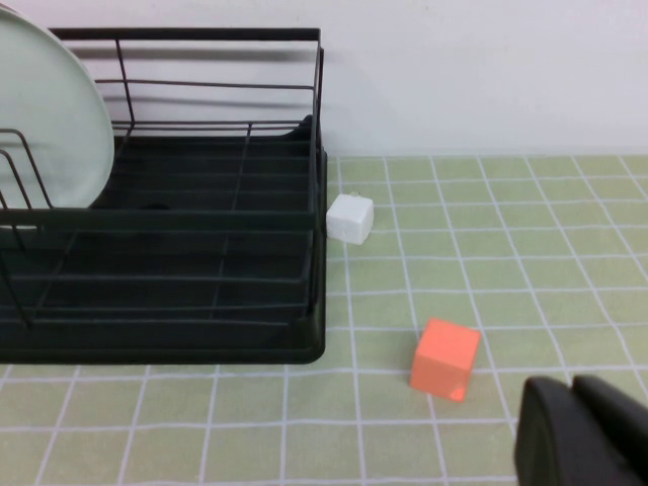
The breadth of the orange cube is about 1.5 inches.
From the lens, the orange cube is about 16.5 inches away.
